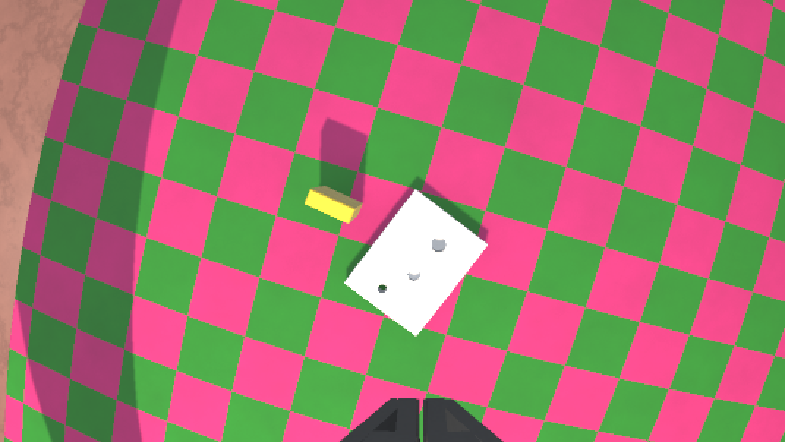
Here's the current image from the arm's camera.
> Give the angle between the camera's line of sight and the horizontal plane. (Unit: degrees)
85
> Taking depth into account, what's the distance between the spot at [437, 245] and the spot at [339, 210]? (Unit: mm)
90
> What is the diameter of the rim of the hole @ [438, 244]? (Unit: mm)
11
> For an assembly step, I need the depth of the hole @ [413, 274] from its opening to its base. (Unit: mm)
5
